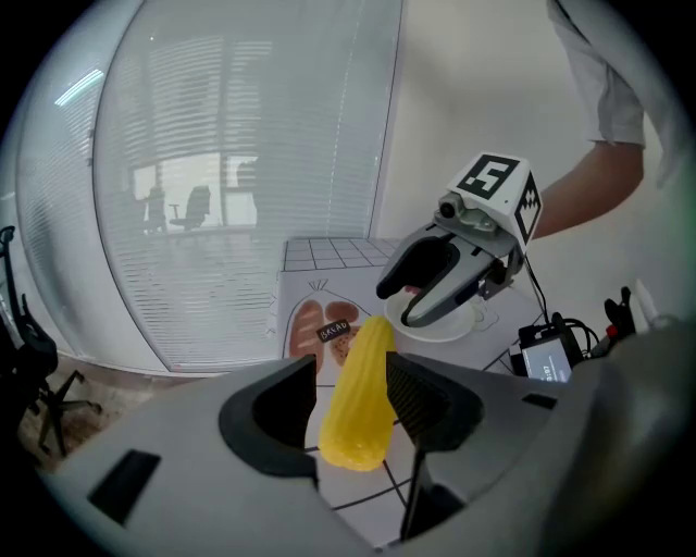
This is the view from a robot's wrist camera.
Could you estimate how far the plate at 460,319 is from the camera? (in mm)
Approximately 236 millimetres.

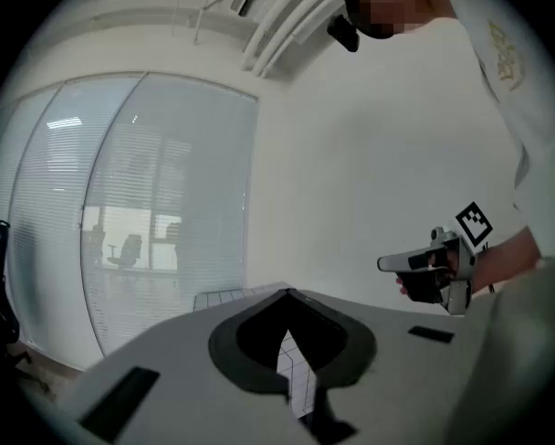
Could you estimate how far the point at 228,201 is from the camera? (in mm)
Approximately 863 millimetres.

